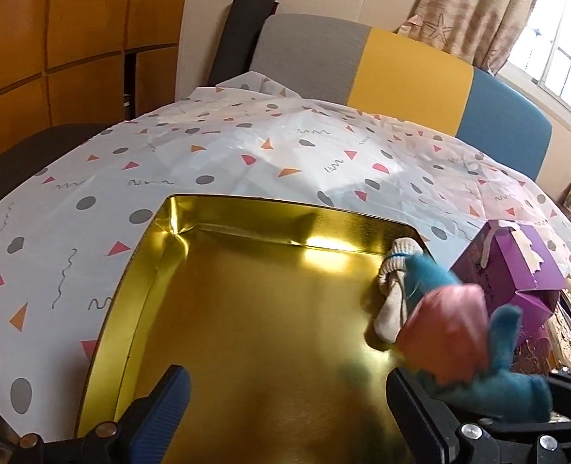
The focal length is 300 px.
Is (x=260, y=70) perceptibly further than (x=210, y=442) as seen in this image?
Yes

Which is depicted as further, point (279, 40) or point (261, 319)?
point (279, 40)

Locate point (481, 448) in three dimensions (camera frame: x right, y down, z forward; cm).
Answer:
(5.4, 5.5, 5.1)

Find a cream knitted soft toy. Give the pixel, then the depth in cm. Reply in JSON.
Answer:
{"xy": [394, 287], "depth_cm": 26.8}

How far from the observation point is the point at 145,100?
45.43 inches

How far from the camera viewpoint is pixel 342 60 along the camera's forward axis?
2.926ft

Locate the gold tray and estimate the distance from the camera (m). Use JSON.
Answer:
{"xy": [241, 336], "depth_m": 0.234}

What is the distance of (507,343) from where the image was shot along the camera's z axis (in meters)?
0.126

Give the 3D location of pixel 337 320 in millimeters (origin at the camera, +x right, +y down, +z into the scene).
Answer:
(48, 81, 263)

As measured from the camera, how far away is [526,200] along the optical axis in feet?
1.980

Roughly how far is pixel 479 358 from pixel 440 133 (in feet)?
3.065

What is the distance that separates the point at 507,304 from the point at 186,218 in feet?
1.051

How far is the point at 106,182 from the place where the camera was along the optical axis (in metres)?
0.398

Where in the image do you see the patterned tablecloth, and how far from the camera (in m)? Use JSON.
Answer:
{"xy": [192, 161], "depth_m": 0.455}

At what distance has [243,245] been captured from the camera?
1.064 ft

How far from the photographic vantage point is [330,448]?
0.167m

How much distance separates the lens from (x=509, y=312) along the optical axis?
0.136 meters

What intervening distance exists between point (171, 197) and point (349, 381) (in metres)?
0.243

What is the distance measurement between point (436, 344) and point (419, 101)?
0.950 metres

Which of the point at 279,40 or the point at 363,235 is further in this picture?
the point at 279,40
